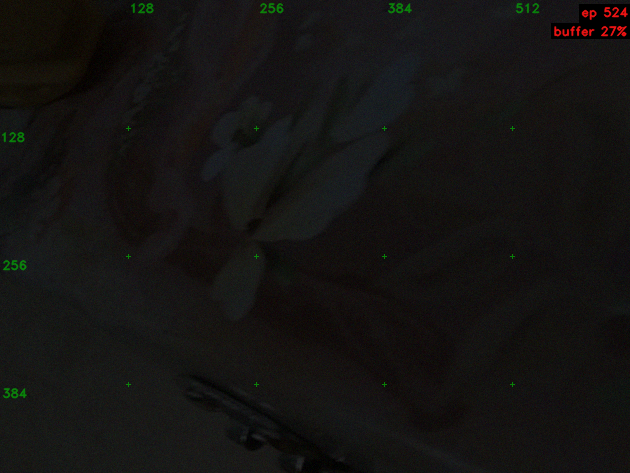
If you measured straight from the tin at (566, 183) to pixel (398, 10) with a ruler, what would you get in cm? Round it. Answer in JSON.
{"answer_cm": 3}
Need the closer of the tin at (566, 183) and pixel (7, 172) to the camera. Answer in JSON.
{"answer": "tin at (566, 183)"}
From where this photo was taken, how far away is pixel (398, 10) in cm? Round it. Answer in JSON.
{"answer_cm": 7}
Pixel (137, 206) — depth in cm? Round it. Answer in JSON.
{"answer_cm": 9}
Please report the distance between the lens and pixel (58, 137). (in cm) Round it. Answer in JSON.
{"answer_cm": 13}
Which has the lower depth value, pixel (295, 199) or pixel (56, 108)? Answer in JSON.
{"answer": "pixel (295, 199)"}
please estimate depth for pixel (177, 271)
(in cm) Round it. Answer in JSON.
{"answer_cm": 7}
